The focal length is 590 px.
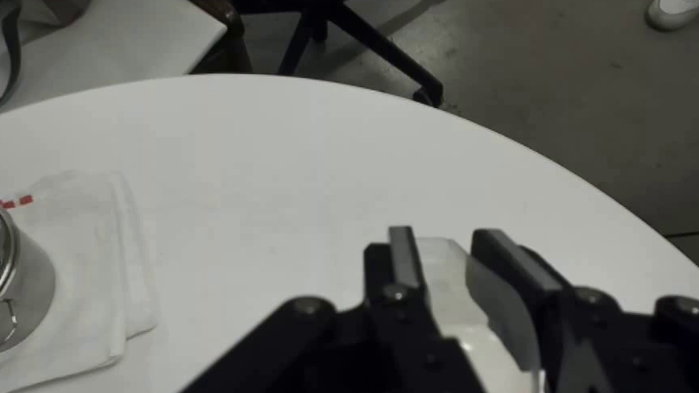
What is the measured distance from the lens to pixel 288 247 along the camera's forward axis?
465 mm

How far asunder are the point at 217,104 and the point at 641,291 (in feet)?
1.234

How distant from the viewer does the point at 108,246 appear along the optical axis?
456mm

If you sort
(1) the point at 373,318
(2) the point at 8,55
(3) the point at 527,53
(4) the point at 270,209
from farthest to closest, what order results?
(3) the point at 527,53 > (2) the point at 8,55 > (4) the point at 270,209 > (1) the point at 373,318

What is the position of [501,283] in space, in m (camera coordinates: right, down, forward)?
(0.039, 0.022, 0.153)

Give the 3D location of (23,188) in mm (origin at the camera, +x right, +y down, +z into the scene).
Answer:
(-264, -7, 473)

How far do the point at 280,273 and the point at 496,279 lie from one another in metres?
0.315

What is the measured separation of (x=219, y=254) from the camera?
1.519 ft

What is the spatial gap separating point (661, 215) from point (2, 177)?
4.323ft

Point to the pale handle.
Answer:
(452, 294)

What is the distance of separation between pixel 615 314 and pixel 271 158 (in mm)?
404

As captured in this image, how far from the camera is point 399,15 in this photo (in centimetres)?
164.8

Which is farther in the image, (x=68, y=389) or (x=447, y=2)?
(x=447, y=2)

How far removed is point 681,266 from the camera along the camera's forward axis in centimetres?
44.9

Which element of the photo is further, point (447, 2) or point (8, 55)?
point (447, 2)

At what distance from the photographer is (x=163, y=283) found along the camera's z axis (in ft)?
1.481

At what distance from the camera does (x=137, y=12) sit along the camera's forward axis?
32.52 inches

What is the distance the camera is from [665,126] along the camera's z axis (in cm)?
146.1
